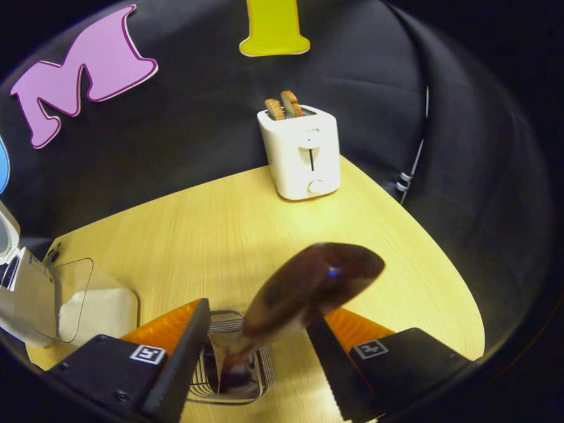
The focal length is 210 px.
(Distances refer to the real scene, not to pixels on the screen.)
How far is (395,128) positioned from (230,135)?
0.424 meters

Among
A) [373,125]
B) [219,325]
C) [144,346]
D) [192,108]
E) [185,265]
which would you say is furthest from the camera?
[373,125]

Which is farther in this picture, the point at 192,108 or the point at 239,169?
the point at 239,169

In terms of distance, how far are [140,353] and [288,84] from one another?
0.495m

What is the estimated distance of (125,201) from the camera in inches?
16.88

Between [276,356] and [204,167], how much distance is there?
45.7cm

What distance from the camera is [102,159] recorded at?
1.006 feet

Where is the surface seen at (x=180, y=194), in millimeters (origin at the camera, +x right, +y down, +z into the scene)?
(-261, -52, 471)

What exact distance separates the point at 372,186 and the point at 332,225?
0.141 meters

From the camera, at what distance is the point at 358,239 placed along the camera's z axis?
0.276m

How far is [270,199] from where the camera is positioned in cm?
39.6

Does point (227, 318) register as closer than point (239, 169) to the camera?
Yes

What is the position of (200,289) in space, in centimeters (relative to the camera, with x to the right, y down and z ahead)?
(-11.2, 12.7, 24.8)

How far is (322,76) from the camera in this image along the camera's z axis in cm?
34.7

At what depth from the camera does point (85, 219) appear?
0.402m

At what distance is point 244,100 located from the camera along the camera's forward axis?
0.358 meters

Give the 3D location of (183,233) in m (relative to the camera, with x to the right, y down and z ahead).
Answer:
(-0.188, 0.048, 0.353)

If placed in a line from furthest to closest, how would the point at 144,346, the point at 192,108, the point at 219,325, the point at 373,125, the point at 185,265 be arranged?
1. the point at 373,125
2. the point at 192,108
3. the point at 185,265
4. the point at 219,325
5. the point at 144,346

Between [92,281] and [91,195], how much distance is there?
0.316 metres

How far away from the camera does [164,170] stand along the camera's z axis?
413 mm

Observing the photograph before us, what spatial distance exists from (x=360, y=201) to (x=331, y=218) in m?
0.071

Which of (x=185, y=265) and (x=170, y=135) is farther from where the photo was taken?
(x=170, y=135)

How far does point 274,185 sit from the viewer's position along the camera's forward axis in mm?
431
